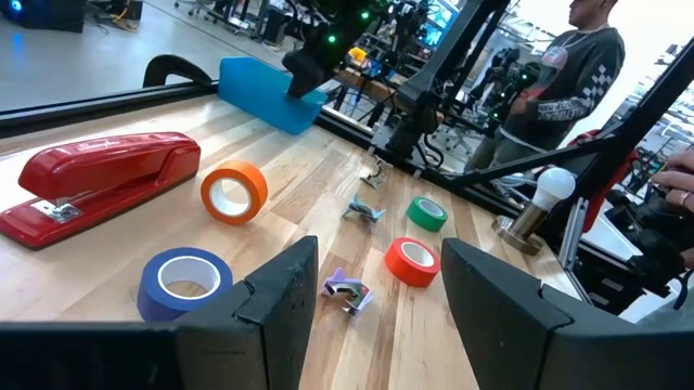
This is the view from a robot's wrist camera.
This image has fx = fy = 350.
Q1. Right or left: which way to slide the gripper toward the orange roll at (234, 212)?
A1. left

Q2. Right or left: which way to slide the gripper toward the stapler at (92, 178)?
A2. left

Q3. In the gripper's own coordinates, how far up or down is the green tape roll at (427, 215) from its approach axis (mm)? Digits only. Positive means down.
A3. 154

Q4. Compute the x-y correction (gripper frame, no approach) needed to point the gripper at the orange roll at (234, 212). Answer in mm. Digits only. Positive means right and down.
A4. (-129, 82)

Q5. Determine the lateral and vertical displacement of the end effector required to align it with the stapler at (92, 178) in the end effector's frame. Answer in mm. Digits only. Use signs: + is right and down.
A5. (-210, 22)

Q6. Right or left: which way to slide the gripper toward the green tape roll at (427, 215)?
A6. right

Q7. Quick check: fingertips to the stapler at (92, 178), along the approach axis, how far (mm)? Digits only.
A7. 161

